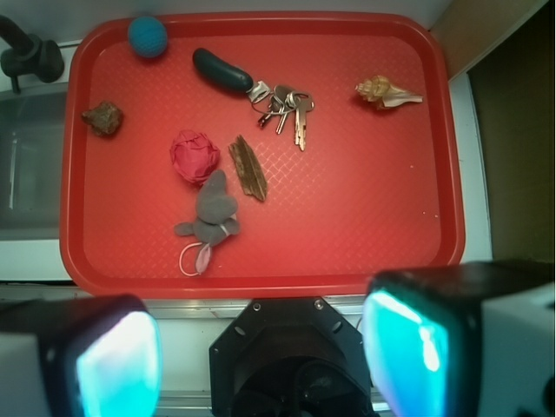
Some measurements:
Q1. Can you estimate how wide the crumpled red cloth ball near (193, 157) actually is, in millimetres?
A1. 48

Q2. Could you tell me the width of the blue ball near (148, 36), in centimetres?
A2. 4.1

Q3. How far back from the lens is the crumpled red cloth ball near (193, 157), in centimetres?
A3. 27.7

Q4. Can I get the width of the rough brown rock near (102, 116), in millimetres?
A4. 35

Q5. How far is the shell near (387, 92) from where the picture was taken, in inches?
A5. 11.4

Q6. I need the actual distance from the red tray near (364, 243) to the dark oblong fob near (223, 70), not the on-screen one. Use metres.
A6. 0.231

